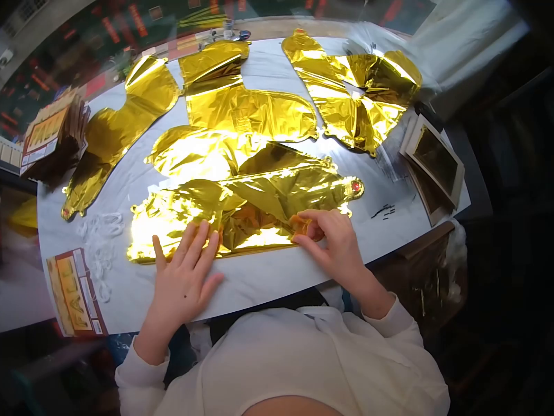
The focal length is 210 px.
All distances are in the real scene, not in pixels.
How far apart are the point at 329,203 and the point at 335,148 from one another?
0.115m

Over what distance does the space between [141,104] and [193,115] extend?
14.5 centimetres

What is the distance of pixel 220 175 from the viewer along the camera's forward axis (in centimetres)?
36.3

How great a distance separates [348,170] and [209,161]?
261 mm

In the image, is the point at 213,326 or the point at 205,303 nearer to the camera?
the point at 205,303

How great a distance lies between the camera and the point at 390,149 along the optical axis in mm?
417

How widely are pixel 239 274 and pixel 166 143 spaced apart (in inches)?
11.22

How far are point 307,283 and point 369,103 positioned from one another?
42.2cm

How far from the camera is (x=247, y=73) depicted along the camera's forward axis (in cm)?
42.3

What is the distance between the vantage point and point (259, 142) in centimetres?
37.3

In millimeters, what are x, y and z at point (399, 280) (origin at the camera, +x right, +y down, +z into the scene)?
(486, 272, 701)

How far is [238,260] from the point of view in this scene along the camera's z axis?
13.46 inches

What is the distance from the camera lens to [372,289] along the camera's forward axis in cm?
30.4

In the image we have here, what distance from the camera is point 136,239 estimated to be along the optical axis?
32.5 centimetres

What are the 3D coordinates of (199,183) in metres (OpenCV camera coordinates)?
(-0.135, -0.045, 0.359)

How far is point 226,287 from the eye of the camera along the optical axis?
0.334 metres

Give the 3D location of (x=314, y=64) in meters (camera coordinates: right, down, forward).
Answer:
(0.097, -0.357, 0.438)

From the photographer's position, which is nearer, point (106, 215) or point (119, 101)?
point (106, 215)

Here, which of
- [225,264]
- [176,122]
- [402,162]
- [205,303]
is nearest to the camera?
[205,303]

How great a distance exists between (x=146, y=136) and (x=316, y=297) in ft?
1.791

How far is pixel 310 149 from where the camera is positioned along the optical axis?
39.6 cm

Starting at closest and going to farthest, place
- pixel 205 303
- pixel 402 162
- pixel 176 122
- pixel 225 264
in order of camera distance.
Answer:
pixel 205 303
pixel 225 264
pixel 176 122
pixel 402 162

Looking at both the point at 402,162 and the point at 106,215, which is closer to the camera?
the point at 106,215
